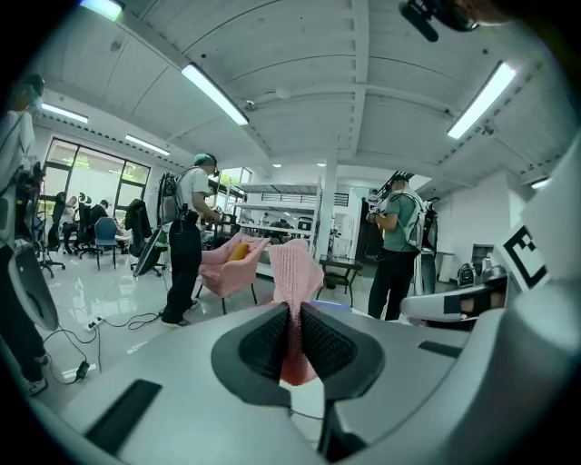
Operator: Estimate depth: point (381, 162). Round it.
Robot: 7 ft
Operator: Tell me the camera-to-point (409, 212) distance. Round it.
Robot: 3 ft
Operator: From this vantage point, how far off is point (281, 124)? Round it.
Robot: 7 ft
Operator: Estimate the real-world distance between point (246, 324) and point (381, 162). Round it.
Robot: 11 ft
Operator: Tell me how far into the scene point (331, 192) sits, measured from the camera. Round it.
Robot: 8 ft
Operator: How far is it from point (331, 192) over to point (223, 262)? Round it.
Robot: 7 ft
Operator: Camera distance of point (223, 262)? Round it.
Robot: 5 ft
